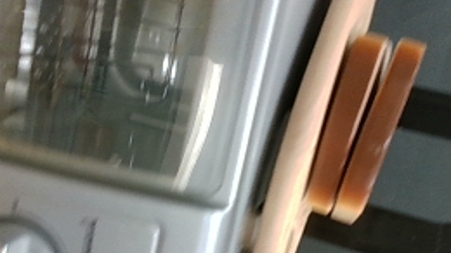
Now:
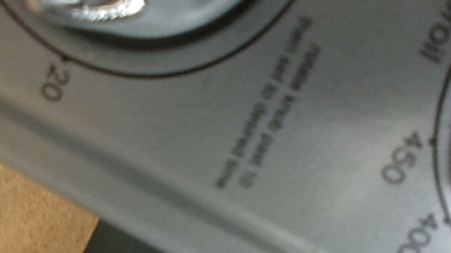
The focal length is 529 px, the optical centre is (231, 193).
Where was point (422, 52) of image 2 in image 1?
out of view
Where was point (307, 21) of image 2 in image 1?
out of view
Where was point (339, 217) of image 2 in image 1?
out of view
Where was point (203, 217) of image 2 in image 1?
out of view
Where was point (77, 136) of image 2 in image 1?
out of view
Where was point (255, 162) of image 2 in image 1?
out of view
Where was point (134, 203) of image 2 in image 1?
out of view
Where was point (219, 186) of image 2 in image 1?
out of view
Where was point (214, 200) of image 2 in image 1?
out of view
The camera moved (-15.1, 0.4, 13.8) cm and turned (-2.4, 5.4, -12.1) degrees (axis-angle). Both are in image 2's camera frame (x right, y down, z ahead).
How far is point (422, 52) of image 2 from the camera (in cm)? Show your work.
In image 1: out of view, so can't triangulate
Estimated depth ~ 5.8 cm
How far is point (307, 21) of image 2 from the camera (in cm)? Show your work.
In image 1: out of view, so can't triangulate
Estimated depth ~ 5.9 cm
